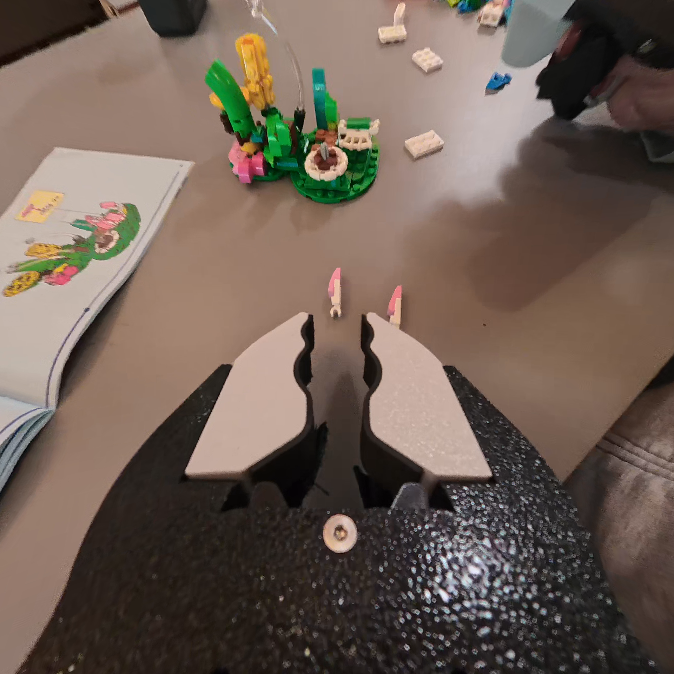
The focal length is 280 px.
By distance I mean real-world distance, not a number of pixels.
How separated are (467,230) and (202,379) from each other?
18.7cm

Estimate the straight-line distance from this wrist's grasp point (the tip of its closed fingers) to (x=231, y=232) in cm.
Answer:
10.9

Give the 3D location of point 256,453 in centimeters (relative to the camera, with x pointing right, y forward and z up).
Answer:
(-1.9, 6.7, -2.7)

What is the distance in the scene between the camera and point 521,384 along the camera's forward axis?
0.147 m

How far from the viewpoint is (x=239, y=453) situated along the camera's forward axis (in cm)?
6.7

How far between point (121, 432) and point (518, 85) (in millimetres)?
378

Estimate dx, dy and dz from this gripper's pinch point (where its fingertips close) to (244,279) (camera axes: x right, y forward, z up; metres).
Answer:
(-0.059, 0.037, 0.027)

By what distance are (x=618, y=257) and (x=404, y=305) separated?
0.132 meters

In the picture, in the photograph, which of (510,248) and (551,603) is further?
(510,248)

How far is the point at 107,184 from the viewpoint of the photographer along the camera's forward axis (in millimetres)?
219

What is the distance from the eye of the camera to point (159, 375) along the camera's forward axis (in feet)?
0.525

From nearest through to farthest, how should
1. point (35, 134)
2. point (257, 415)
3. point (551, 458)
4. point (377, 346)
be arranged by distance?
point (257, 415) → point (377, 346) → point (551, 458) → point (35, 134)

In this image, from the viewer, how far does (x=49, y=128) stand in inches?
9.86

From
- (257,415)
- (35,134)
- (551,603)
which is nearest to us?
(551,603)

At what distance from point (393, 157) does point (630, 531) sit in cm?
25.5

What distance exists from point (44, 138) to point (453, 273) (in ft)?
1.179

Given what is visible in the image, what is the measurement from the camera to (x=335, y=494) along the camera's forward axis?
133 mm

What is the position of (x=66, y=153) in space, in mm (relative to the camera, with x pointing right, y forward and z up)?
(-225, 235, 152)

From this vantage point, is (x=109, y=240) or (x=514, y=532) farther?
(x=109, y=240)

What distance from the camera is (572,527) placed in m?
0.054

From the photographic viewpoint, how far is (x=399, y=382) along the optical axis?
0.087 meters

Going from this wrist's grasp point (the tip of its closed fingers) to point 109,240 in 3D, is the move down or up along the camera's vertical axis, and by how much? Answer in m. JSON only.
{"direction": "up", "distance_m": 0.057}

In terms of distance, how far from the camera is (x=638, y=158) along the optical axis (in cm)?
19.7

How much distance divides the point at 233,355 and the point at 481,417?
0.429 ft

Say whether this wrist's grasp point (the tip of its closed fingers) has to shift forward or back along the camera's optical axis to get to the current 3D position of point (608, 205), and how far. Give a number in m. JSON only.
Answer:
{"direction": "forward", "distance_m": 0.040}

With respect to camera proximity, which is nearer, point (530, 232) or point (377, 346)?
point (377, 346)

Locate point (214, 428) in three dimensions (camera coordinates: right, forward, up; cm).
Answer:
(-3.1, 7.2, -2.3)
